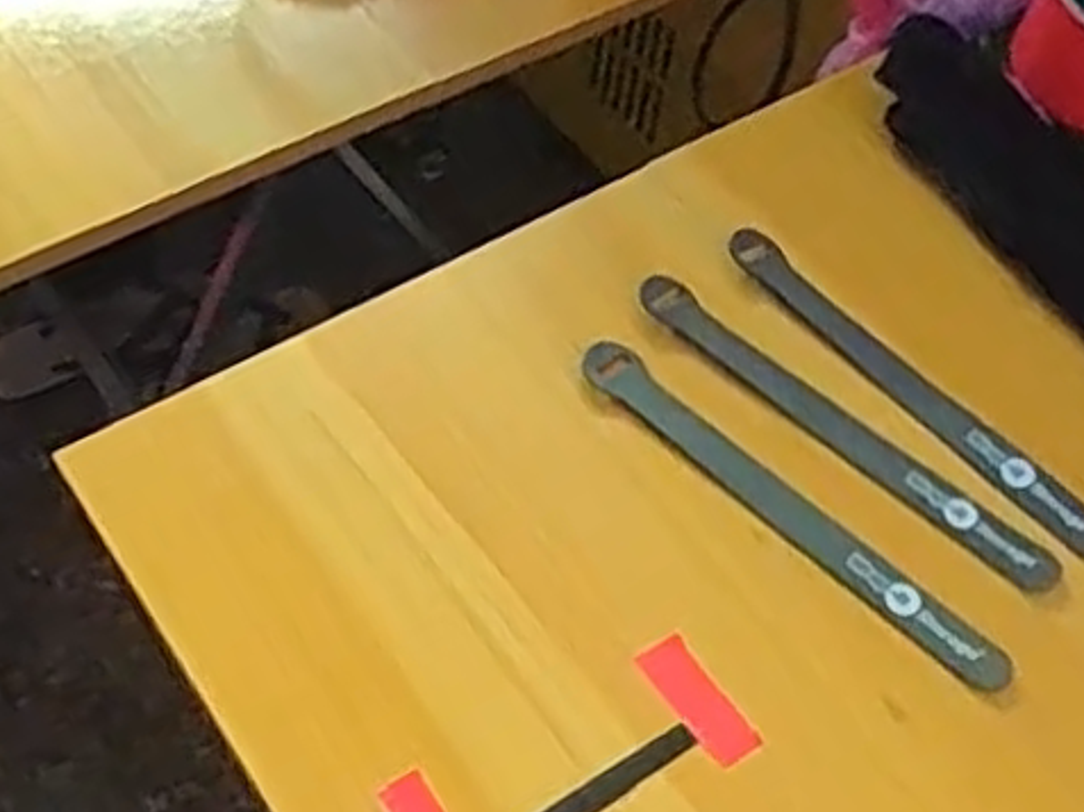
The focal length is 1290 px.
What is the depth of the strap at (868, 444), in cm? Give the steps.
Opposite edges: (640, 285), (1054, 588)
Physical size ≈ 20.6 cm
Size in pixels = √((1054 − 640)² + (588 − 285)²) = 513 px
Depth = focal length × physical size / size in pixels = 1290 × 20.6 / 513 = 51.8 cm
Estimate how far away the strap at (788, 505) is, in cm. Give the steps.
Opposite edges: (588, 351), (1005, 690)
Physical size ≈ 20.6 cm
Size in pixels = √((1005 − 588)² + (690 − 351)²) = 537 px
Depth = focal length × physical size / size in pixels = 1290 × 20.6 / 537 = 49.5 cm
